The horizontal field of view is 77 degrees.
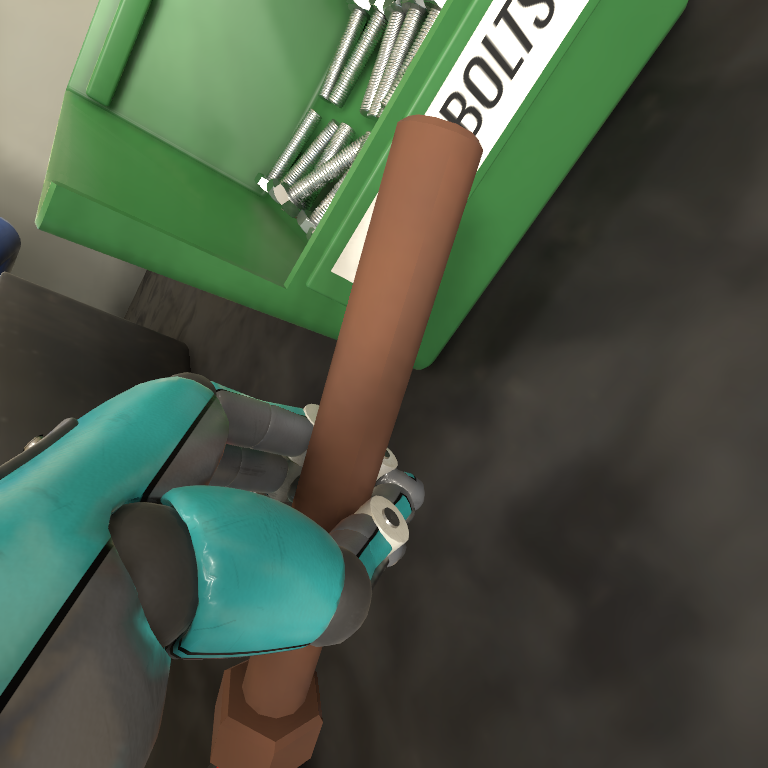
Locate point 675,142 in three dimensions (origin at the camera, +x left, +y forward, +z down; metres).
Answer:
(-0.083, 0.136, -0.068)

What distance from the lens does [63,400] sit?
0.882 feet

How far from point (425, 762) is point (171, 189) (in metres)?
0.222

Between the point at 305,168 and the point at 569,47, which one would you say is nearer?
the point at 569,47

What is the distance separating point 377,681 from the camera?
0.161m

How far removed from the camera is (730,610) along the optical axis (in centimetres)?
10.0

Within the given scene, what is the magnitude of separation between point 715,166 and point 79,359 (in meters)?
0.325

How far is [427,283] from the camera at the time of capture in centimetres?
8.5

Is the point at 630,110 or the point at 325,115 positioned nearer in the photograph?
the point at 630,110

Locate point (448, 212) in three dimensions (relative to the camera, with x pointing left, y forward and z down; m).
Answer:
(-0.011, 0.082, -0.029)

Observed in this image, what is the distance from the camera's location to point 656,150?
0.457ft

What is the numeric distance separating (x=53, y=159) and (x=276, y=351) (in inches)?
5.69

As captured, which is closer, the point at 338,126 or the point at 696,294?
the point at 696,294

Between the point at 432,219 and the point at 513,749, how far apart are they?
132 mm

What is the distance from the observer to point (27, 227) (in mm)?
481

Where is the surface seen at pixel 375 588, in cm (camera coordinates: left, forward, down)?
(0.3, 17.3, 7.4)

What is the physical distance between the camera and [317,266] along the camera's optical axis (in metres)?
0.133

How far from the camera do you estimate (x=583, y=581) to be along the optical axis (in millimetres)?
123

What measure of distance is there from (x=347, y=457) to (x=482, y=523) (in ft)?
0.240

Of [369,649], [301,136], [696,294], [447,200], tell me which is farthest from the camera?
[301,136]

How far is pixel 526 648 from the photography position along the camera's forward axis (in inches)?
5.06

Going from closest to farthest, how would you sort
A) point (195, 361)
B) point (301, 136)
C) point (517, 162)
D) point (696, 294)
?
point (696, 294), point (517, 162), point (301, 136), point (195, 361)

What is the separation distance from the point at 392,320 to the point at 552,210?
0.342 ft
